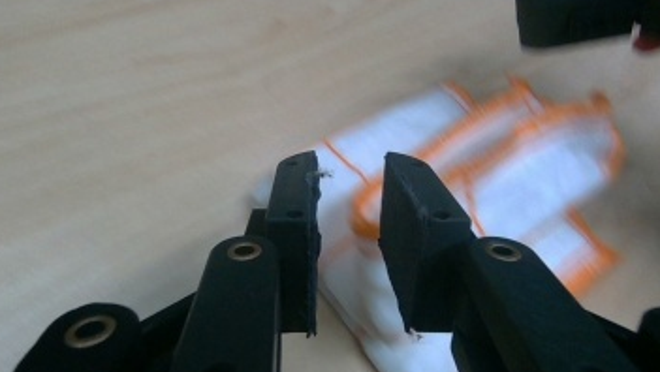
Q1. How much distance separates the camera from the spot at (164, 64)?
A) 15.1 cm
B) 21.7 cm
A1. B

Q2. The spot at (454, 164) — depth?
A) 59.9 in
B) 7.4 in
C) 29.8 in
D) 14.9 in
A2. B

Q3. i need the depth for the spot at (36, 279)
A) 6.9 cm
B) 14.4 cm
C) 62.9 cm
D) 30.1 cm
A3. B

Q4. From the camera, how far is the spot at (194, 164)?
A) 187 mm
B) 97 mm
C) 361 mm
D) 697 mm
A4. A

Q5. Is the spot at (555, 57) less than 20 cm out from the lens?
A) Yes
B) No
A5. B

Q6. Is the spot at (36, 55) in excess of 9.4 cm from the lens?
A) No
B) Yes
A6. B

